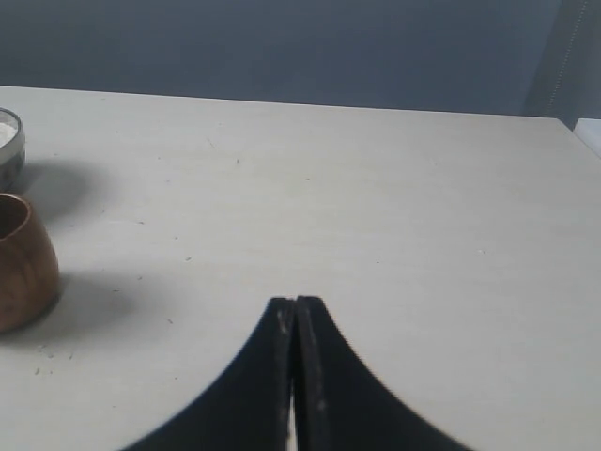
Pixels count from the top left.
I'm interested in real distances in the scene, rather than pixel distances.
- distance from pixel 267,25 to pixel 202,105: 271 millimeters
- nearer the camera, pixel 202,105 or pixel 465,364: pixel 465,364
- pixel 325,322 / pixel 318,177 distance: 415 millimeters
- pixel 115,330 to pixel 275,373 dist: 284 millimeters
